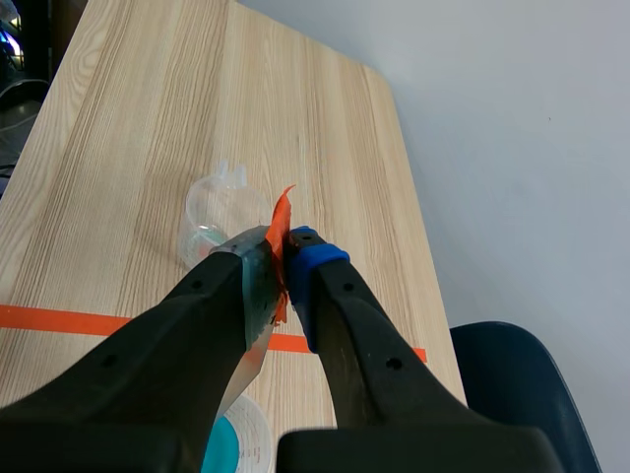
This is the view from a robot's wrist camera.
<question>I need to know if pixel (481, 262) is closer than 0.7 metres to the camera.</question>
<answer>No</answer>
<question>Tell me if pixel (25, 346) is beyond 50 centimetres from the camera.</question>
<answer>No</answer>
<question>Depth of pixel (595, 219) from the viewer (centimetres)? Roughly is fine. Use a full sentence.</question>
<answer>Looking through the camera, pixel (595, 219) is about 89 centimetres away.</answer>
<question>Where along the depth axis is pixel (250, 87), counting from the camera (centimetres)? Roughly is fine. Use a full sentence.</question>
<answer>The estimated depth of pixel (250, 87) from the camera is 66 centimetres.</answer>
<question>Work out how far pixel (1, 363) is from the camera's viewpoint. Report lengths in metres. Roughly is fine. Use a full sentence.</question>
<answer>Pixel (1, 363) lies at roughly 0.32 metres from the camera.</answer>
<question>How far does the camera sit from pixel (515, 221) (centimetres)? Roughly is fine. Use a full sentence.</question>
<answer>The estimated depth of pixel (515, 221) from the camera is 99 centimetres.</answer>
